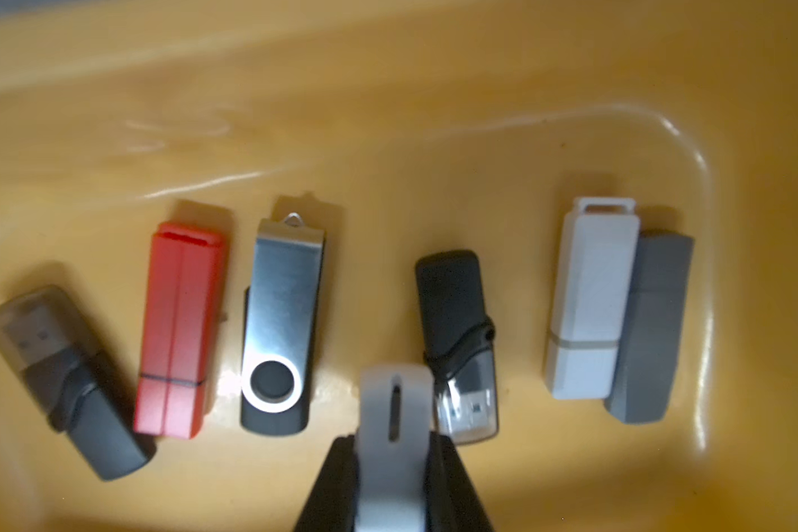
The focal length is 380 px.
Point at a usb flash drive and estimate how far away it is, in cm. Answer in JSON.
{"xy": [458, 314], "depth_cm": 10.3}
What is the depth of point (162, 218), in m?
0.100
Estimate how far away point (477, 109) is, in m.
0.098
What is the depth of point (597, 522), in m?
0.129
